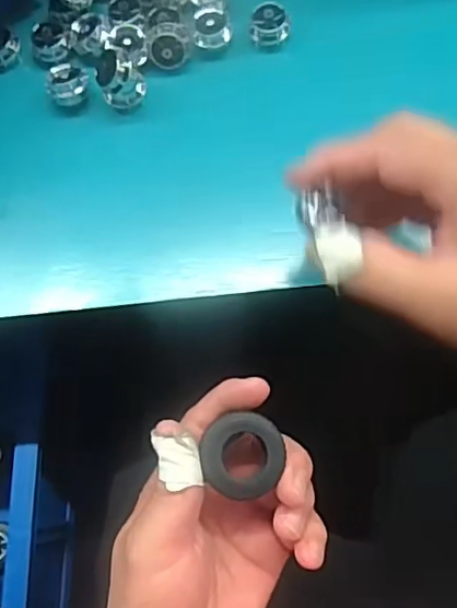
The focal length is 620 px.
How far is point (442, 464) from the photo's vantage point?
505 millimetres

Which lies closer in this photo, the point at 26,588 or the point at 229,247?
the point at 229,247

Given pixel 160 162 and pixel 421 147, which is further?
pixel 160 162

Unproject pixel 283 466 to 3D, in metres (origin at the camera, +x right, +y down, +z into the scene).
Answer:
(0.024, 0.071, 0.270)

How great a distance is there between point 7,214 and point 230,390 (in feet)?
0.56

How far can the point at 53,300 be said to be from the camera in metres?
0.32

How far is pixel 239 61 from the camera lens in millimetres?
371

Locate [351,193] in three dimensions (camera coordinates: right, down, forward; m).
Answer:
(0.055, -0.050, 0.278)

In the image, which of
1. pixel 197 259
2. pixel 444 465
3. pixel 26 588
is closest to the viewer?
pixel 197 259

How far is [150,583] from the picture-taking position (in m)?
0.25

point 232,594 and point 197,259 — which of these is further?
point 197,259

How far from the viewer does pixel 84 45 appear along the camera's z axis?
37.2cm

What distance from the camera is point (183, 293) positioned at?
0.33 m

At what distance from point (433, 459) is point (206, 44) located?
36.5cm

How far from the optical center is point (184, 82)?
368 millimetres

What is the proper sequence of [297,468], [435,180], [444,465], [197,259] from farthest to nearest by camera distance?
[444,465] > [197,259] > [297,468] > [435,180]

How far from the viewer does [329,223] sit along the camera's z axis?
260 mm

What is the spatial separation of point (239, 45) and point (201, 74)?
0.097ft

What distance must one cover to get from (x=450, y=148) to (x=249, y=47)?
0.587ft

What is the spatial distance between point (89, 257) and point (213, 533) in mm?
156

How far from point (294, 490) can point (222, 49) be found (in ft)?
0.84

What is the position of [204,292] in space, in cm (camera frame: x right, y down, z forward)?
(-1.3, -0.6, 33.2)

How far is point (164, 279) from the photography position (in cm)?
33.5
